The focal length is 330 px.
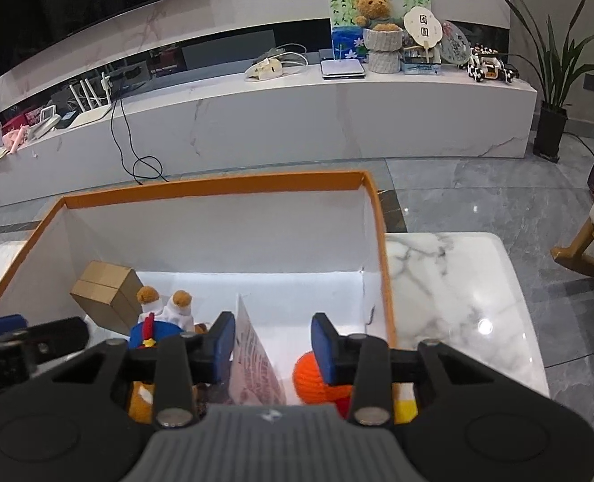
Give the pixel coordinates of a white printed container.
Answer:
[255,360]

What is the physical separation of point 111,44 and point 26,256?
1.38 m

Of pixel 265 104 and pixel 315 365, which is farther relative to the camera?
pixel 265 104

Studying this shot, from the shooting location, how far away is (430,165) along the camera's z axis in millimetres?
1197

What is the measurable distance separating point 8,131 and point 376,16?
195.4cm

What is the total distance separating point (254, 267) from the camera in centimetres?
33.9

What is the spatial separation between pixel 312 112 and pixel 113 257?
977 mm

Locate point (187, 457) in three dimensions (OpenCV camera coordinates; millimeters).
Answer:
(-17, 35, 43)

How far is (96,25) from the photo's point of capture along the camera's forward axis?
1047mm

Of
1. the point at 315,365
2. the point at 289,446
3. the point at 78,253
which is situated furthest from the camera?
the point at 78,253

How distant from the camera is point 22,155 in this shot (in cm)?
122.7

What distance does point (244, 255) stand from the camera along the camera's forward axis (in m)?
0.33

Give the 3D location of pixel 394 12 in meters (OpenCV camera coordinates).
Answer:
(0.396, -0.882, 1.038)

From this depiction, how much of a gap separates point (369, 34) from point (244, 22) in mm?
497

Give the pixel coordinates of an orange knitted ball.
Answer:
[313, 380]

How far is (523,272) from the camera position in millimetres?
774

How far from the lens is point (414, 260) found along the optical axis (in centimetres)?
34.0

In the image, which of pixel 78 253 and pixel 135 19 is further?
pixel 135 19

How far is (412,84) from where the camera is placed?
1.04 meters
